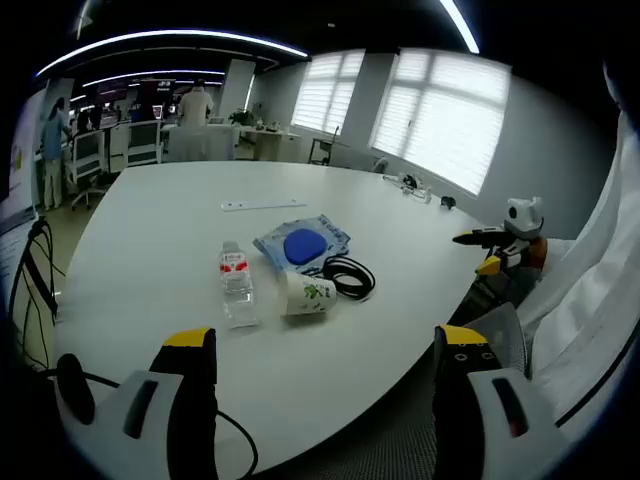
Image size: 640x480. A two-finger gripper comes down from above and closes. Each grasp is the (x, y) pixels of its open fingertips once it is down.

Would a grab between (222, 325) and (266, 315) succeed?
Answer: No

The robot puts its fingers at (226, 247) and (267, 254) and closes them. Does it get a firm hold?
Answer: No

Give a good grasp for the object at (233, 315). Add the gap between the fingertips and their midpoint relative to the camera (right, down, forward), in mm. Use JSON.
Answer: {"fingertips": [[214, 277], [253, 274]], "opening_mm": 69, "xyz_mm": [-154, 64, 327]}

